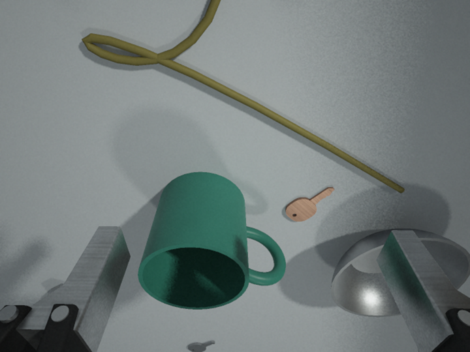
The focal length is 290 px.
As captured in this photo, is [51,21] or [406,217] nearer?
[51,21]

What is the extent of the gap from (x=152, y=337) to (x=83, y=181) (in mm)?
279

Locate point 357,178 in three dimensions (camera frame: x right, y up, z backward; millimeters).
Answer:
(102, -2, -239)

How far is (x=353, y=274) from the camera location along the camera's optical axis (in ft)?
1.004

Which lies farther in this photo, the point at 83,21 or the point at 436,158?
the point at 436,158

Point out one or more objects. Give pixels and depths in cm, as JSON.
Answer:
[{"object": "bowl", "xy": [369, 282], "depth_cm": 31.1}, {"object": "mug", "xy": [206, 225], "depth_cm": 18.7}, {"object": "key", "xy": [306, 206], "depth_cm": 25.3}]

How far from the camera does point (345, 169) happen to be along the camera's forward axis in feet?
0.766

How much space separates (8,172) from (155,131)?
130 mm

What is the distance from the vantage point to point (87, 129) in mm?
210

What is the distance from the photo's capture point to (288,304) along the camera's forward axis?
13.96 inches

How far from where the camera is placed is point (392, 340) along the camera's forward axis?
41.5 cm

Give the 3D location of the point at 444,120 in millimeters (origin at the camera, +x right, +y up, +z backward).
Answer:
(152, 41, -208)

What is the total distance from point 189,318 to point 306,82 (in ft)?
1.074

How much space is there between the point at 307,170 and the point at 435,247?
155 millimetres

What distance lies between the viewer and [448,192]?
0.818 ft

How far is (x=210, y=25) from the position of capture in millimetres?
170

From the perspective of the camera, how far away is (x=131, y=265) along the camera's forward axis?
305mm

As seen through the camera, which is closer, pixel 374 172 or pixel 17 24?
pixel 17 24
